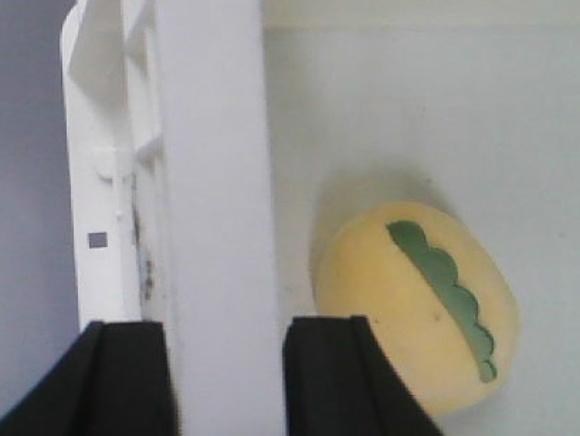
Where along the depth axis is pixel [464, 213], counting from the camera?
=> 34.8 cm or so.
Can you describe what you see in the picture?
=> I see a rounded yellow object with a scalloped green strip on a pale surface, next to a white plastic wall or edge, with two dark gripper fingers at the bottom.
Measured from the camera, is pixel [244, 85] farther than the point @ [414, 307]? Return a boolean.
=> False
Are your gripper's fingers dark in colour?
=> Yes, they're dark.
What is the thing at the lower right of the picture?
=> A rounded yellow object with a wavy green strip
